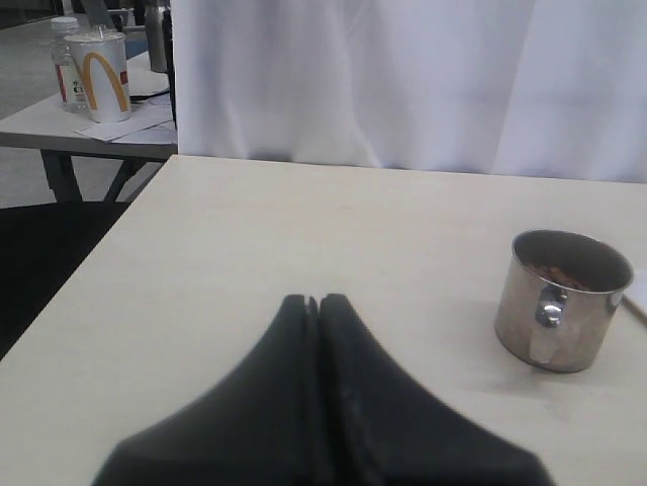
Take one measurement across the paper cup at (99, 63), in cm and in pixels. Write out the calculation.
Actual size ≈ 15.2 cm
Opposite edges: (93, 30), (112, 122)
Size in the image = √((112 - 93)² + (122 - 30)²) = 94 px
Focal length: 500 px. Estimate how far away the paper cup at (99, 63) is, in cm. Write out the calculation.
Distance = focal length × actual size / size in the image = 500 × 15.2 / 94 = 80.9 cm
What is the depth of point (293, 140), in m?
0.684
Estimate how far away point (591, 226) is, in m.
0.571
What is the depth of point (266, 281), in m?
0.458
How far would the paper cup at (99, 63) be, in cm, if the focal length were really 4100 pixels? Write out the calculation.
Distance = focal length × actual size / size in the image = 4100 × 15.2 / 94 = 663.0 cm
